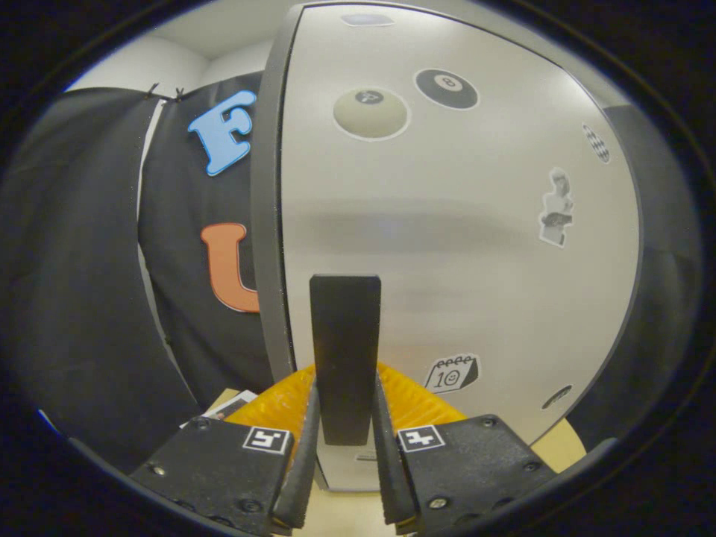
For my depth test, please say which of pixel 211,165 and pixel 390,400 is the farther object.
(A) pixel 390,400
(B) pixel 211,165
B
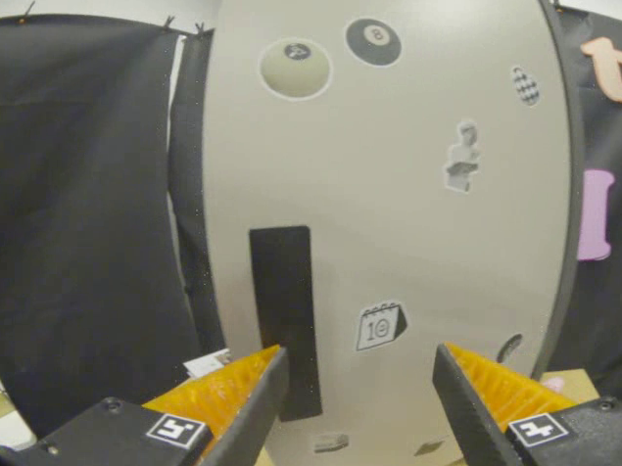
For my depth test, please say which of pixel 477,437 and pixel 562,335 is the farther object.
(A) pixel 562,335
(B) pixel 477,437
A
